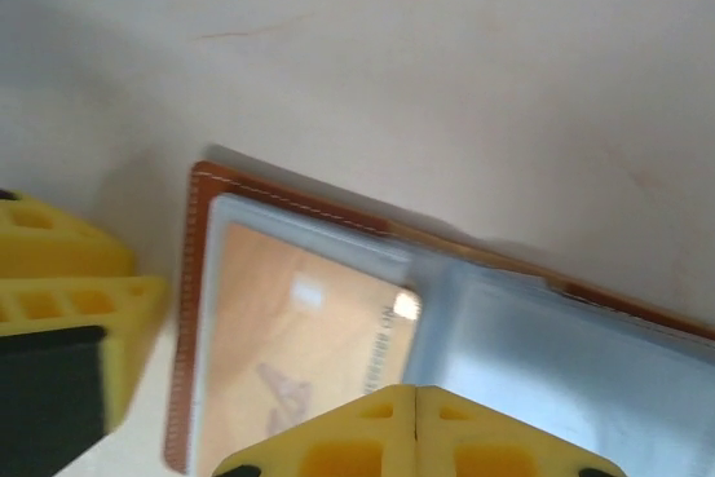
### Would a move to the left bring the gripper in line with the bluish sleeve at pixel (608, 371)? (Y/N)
N

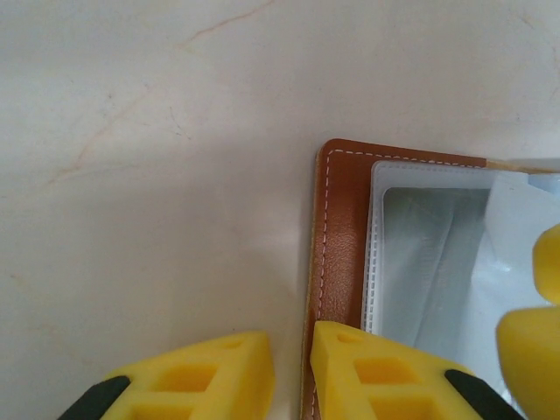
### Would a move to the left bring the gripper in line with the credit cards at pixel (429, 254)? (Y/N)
N

